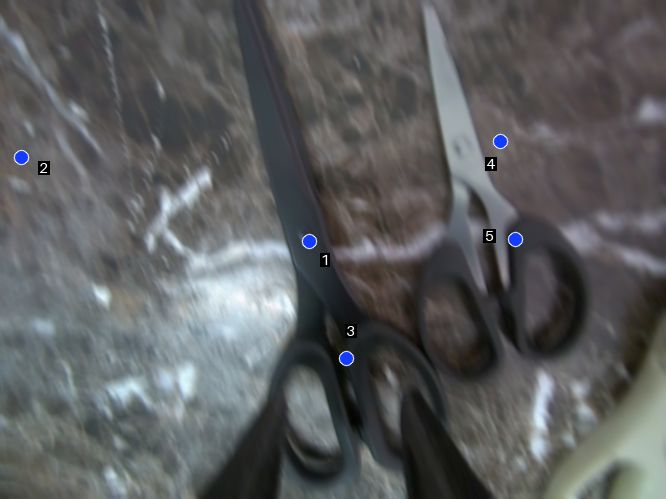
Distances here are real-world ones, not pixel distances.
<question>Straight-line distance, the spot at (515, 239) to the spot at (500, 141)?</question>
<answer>around 31 mm</answer>
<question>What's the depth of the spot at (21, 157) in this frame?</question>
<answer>around 104 mm</answer>
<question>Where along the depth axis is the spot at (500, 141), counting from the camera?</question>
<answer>around 90 mm</answer>
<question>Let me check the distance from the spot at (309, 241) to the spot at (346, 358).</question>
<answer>around 45 mm</answer>
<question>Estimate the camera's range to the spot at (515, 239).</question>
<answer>around 93 mm</answer>
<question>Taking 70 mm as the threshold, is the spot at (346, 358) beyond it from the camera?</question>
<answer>yes</answer>
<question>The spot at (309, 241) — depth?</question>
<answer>around 97 mm</answer>
